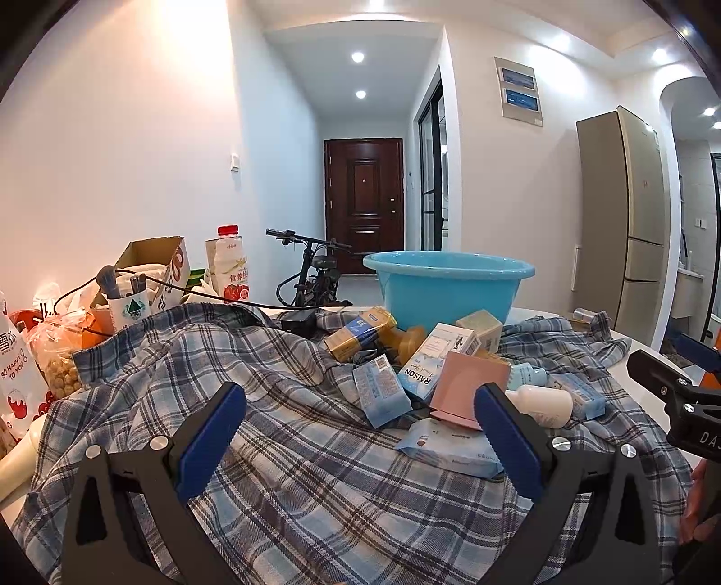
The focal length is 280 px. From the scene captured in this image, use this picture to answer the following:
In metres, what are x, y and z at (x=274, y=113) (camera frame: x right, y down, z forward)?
(-0.650, -1.434, 1.649)

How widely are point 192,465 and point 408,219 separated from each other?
4021mm

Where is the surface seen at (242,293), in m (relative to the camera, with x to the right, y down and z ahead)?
(-0.221, -0.020, 0.484)

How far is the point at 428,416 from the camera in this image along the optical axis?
250 millimetres

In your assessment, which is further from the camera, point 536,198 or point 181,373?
point 536,198

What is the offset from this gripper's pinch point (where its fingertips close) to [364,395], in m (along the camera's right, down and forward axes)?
(0.004, 0.051, 0.120)

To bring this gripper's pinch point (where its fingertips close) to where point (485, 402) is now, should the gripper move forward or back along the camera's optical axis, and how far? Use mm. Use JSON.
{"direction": "back", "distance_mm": 34}

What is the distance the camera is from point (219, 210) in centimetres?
114.3

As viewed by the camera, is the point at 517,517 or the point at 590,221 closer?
the point at 517,517

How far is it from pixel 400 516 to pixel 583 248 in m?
2.048

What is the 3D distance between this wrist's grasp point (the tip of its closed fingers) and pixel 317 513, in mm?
115

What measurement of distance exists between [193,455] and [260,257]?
1.762 metres

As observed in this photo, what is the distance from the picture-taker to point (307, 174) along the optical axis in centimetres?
280.0

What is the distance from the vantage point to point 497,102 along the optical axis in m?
1.234

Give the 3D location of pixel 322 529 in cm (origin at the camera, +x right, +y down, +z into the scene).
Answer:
(-2.4, 14.5, 13.3)

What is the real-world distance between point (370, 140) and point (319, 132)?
0.782m

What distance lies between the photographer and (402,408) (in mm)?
232

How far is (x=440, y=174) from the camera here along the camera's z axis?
222.6 centimetres

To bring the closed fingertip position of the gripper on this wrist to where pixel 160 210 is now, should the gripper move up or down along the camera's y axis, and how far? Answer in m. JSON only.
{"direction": "up", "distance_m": 0.363}

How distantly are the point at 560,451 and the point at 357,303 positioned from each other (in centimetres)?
298.6

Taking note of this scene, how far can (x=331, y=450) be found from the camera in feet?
0.698

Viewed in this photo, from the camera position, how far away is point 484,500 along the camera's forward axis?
149mm

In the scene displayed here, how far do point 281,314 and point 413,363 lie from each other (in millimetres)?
272

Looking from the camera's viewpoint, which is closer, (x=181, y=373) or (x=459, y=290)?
(x=181, y=373)

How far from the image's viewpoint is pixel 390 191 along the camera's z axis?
3.884 meters

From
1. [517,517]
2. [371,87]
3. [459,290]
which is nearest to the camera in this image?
[517,517]

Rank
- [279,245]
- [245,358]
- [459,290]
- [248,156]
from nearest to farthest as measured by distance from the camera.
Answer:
[245,358], [459,290], [248,156], [279,245]
